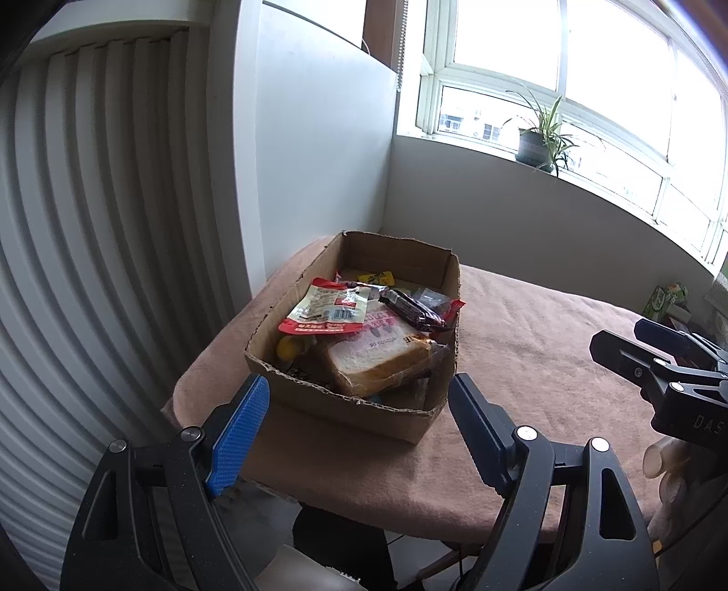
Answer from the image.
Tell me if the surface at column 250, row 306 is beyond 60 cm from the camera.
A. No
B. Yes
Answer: A
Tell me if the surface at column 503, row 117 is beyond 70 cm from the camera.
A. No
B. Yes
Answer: B
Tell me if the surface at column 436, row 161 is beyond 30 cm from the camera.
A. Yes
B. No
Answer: A
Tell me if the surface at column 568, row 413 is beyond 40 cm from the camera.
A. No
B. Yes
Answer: A
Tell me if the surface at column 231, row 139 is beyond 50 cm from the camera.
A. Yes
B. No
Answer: B
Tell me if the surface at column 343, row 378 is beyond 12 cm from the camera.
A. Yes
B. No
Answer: A
